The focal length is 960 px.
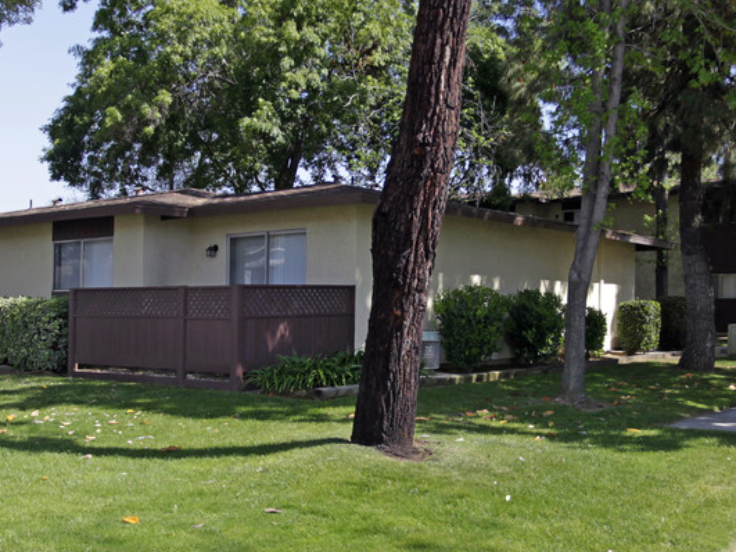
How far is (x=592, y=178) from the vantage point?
12390 millimetres

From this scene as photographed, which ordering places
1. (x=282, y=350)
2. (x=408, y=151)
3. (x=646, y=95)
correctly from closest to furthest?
1. (x=408, y=151)
2. (x=282, y=350)
3. (x=646, y=95)

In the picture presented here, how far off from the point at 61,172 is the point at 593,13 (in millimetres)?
23057

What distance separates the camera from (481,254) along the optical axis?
57.5 ft

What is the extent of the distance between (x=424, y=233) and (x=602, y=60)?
548cm

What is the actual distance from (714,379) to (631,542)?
11412mm

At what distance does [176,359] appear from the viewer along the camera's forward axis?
14.6 m

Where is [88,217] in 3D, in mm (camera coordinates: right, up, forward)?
(-5114, 1089, 17781)

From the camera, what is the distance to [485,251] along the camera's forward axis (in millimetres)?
17646

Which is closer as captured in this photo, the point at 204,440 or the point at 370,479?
the point at 370,479

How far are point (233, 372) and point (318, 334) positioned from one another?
5.01 feet

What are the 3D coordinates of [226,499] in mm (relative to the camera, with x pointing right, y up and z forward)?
(-947, -1505, 6541)

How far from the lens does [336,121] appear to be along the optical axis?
25.5 meters

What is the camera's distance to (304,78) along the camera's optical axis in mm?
24457

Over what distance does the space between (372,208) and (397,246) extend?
719 cm

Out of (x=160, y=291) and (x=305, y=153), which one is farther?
(x=305, y=153)

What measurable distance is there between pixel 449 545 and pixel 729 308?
29.3 m

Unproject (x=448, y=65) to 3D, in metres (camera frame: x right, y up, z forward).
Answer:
(0.64, 1.68, 7.59)

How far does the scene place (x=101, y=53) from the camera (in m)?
27.0

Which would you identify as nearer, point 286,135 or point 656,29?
point 656,29

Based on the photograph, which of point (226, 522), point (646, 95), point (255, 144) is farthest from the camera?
point (255, 144)

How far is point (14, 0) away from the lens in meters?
19.8

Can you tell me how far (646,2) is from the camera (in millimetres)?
13238
